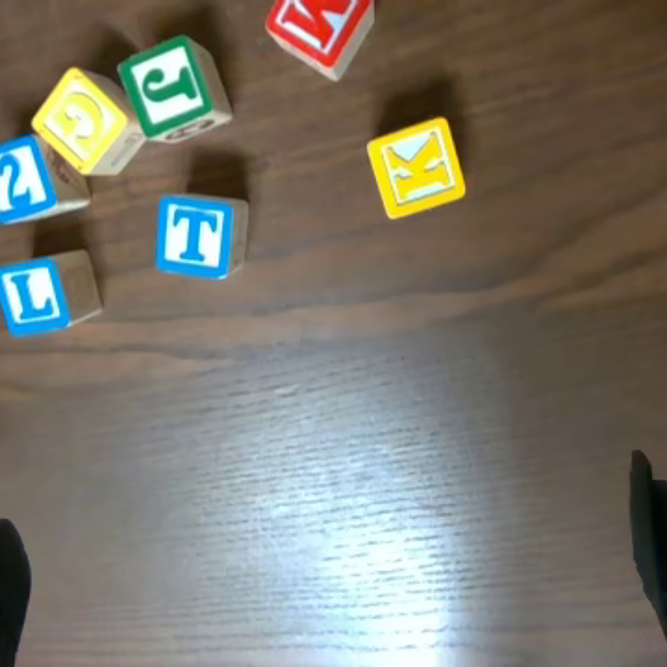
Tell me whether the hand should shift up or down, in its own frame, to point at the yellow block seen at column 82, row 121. It's up in the gripper's frame.
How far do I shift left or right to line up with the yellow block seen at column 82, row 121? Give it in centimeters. Should be 9.1 cm left.
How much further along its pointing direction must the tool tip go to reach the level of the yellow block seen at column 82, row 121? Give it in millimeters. I'd say 177 mm.
